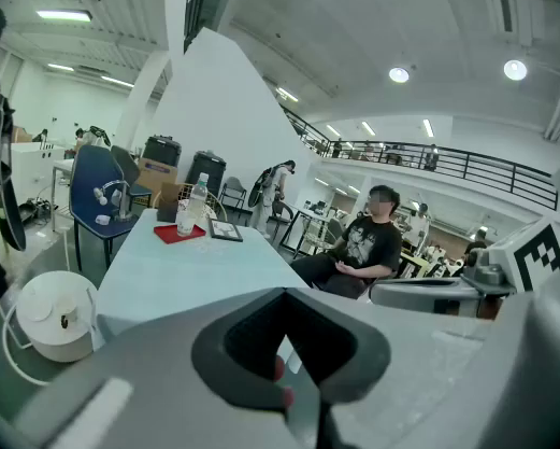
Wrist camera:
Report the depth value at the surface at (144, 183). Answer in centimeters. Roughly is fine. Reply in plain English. The surface at (144, 183) has a depth from the camera of 191 cm.
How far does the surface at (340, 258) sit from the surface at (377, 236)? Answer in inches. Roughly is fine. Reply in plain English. The distance of the surface at (377, 236) from the surface at (340, 258) is about 13 in.
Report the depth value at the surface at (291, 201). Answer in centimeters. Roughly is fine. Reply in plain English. The depth of the surface at (291, 201) is 438 cm.
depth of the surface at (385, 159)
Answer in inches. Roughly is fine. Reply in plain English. From the viewpoint of this photo, the surface at (385, 159) is 172 in away.
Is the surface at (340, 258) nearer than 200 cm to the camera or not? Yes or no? Yes
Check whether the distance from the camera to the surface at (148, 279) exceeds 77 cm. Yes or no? No
